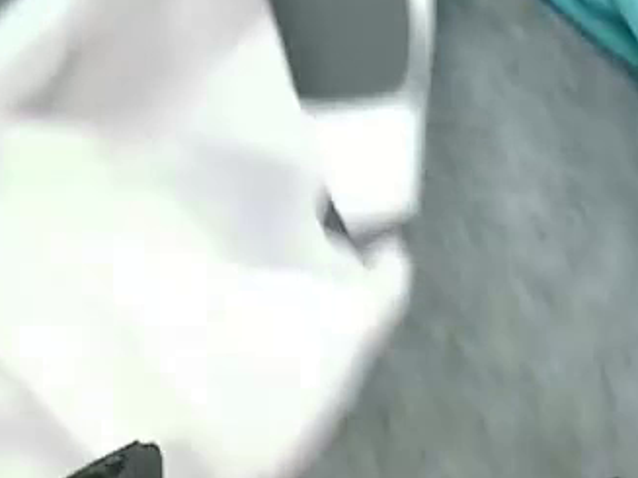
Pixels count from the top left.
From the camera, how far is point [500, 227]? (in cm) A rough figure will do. That's 22 cm.
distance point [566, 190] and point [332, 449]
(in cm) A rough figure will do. That's roughly 9 cm.
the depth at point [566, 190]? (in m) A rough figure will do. Roughly 0.22 m from the viewpoint.
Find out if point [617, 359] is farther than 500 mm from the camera No
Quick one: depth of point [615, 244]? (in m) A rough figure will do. It's 0.23 m away.
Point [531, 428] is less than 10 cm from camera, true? No
